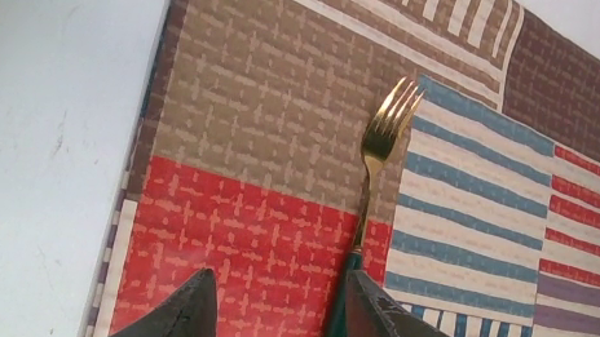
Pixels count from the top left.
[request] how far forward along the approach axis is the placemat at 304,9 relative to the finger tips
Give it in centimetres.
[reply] about 19.5 centimetres
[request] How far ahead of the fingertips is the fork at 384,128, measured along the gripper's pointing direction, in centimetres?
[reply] about 16.2 centimetres
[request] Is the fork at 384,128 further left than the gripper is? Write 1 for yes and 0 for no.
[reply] 0
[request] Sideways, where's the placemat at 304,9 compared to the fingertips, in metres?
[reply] 0.013 metres to the right
